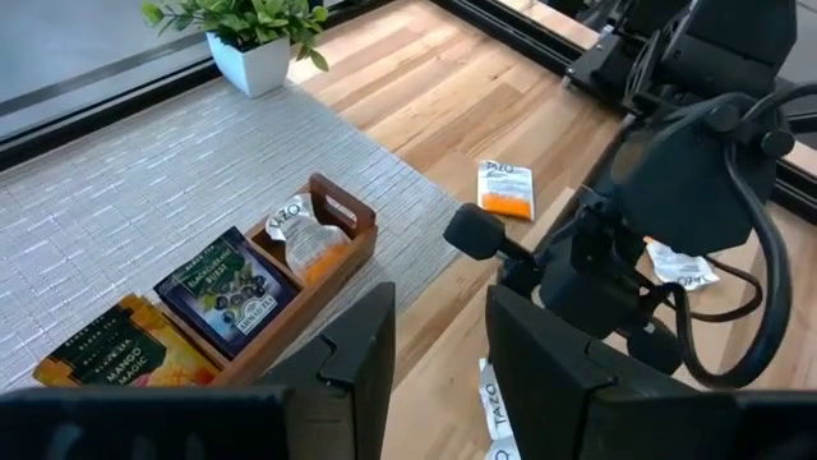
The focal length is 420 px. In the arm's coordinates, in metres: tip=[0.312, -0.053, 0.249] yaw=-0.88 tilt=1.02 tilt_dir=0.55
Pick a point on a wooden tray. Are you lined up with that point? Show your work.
Wooden tray: pixel (243, 369)
Spot straight below the gripper: below the image
Error right in the image ≈ -0.082 m
Error up in the image ≈ 0.047 m
Image right, in the arm's axes = (cos(yaw), sin(yaw)) = (cos(-0.88), sin(-0.88)) = (0.637, -0.771)
Image up, in the arm's axes = (-sin(yaw), cos(yaw)) = (0.771, 0.637)
Move = error right * image right + error up * image up = -0.082 * (0.637, -0.771) + 0.047 * (0.771, 0.637) = (-0.016, 0.093) m
Target = tip + move = (0.312, -0.053) + (-0.016, 0.093) = (0.296, 0.040) m
Distance to move = sqrt((-0.016)^2 + 0.093^2) = 0.094 m
Lined up (within 0.02 m)? 0.094 >= 0.02, so no
